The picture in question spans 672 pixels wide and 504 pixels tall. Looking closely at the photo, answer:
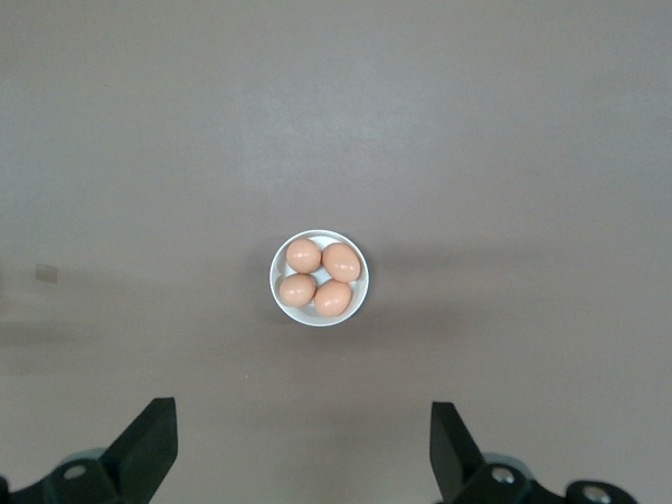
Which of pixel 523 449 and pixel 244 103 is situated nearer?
pixel 244 103

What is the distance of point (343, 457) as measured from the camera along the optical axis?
60.7 centimetres

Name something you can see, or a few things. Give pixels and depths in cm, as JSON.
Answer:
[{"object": "white bowl", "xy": [276, 275], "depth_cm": 53.5}]

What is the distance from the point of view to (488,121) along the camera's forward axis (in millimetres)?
533

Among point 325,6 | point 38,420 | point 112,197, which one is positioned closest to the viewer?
point 325,6

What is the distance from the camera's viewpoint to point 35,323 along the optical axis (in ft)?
1.937

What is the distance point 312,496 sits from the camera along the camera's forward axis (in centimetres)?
61.8

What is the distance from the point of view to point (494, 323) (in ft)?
1.871

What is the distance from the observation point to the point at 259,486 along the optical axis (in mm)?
618

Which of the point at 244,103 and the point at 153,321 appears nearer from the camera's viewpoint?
the point at 244,103

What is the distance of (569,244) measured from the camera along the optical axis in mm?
552

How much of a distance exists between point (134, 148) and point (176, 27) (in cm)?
15.8

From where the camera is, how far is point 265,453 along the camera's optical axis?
60.9 cm

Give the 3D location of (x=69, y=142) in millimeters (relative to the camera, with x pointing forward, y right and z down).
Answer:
(553, -343, -142)

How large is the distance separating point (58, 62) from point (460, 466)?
644mm

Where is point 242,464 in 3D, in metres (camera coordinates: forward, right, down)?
(0.613, -0.134, 0.303)

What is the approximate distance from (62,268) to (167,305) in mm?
150

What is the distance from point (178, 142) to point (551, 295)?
52.1 cm
